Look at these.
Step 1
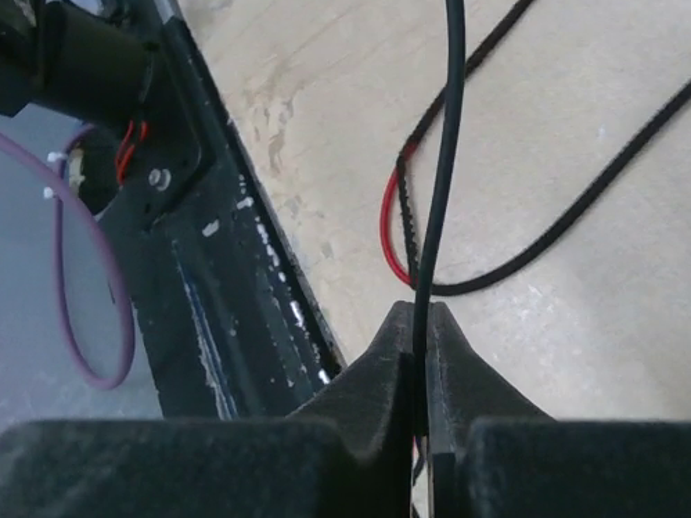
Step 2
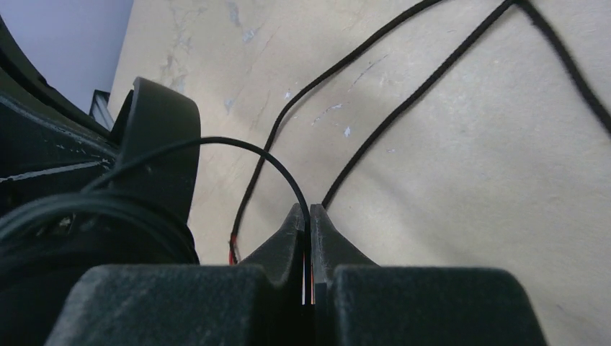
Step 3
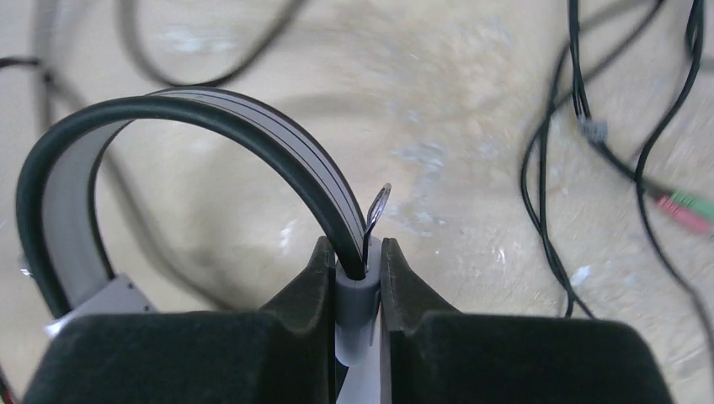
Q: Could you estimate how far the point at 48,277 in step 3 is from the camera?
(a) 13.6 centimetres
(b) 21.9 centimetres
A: a
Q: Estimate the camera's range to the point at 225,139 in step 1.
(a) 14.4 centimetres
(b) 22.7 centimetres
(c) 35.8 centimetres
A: c
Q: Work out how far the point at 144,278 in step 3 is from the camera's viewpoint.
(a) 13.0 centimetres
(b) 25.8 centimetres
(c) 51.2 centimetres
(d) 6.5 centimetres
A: b
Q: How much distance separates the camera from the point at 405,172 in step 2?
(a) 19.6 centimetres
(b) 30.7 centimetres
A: a
